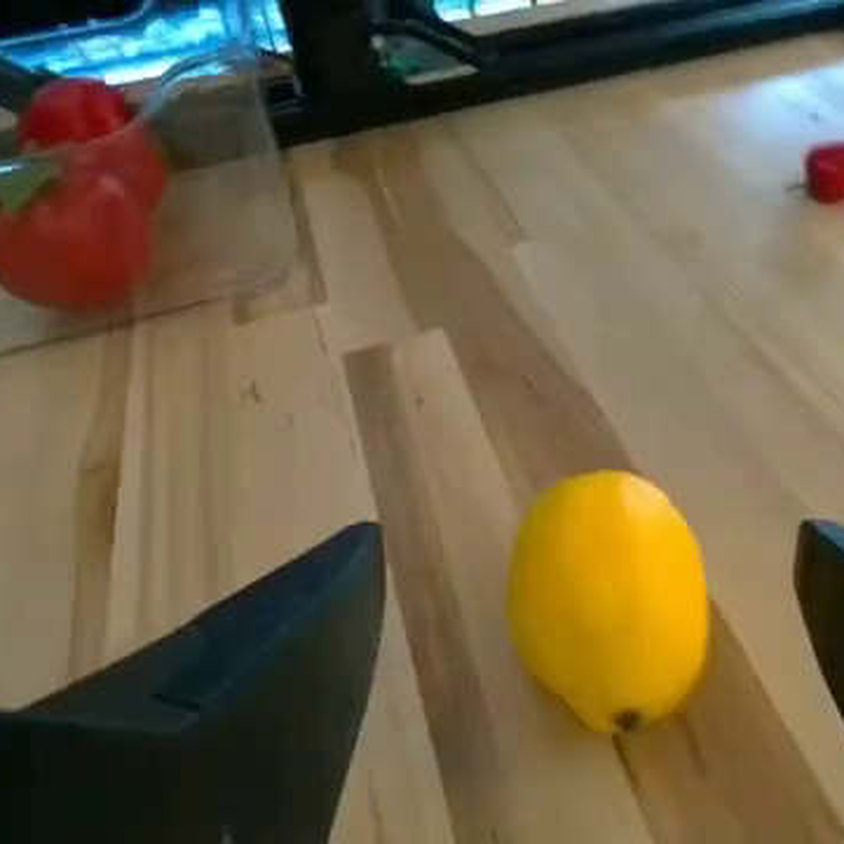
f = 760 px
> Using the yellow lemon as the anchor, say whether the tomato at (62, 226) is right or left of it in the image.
left
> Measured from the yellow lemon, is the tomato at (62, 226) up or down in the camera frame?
up
